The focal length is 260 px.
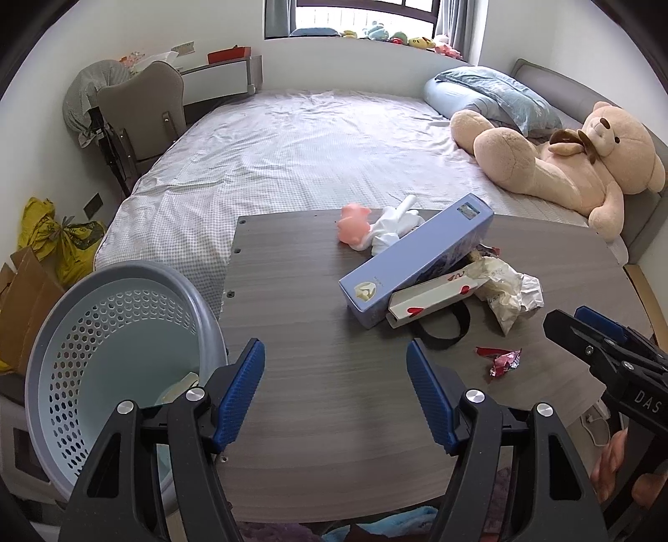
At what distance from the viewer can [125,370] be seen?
266mm

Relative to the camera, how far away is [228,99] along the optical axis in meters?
1.08

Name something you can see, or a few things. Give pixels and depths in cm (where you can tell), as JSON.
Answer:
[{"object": "playing-card box", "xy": [434, 298], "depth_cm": 18.9}, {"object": "perforated bin", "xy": [113, 334]}, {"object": "blue box", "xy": [413, 259], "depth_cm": 18.5}]

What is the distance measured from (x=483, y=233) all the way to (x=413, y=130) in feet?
2.75

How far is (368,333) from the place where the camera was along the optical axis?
210 millimetres

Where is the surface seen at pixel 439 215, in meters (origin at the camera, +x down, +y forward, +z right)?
(-0.058, 0.198, 0.088)

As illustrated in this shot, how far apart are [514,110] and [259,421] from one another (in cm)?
141.1

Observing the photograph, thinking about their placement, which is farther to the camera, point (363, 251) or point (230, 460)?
point (363, 251)

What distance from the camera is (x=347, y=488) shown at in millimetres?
134

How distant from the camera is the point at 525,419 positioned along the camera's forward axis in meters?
0.06

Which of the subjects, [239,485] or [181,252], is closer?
[239,485]

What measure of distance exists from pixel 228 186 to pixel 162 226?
170 mm

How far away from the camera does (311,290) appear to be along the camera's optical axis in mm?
235

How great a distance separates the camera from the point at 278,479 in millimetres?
135

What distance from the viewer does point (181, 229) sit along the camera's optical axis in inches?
16.16

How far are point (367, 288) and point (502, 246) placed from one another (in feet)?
0.77

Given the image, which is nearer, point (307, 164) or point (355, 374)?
point (355, 374)

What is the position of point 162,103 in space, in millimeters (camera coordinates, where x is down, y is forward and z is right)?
(-778, 699, -743)
